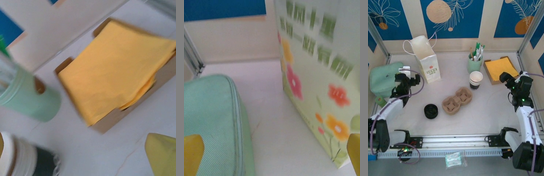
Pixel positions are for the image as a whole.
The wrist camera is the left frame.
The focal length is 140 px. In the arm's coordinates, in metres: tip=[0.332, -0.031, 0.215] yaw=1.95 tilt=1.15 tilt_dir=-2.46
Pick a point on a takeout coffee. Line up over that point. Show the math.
Takeout coffee: pixel (25, 161)
Where the gripper would land: (142, 166)
Gap right in the image ≈ -0.158 m
Gap up in the image ≈ 0.006 m
Image right, in the arm's axes = (cos(yaw), sin(yaw)) = (cos(1.95), sin(1.95)) = (-0.370, 0.929)
Image up, in the arm's axes = (-sin(yaw), cos(yaw)) = (-0.929, -0.370)
Move = gap right · image right + gap up · image up = -0.158 · (-0.370, 0.929) + 0.006 · (-0.929, -0.370) = (0.053, -0.149) m
New position = tip + move = (0.332, -0.031) + (0.053, -0.149) = (0.385, -0.180) m
Distance to move = √(0.053² + (-0.149)²) = 0.158 m
Lined up before moving (within 0.02 m)? 0.158 ≥ 0.02, so no
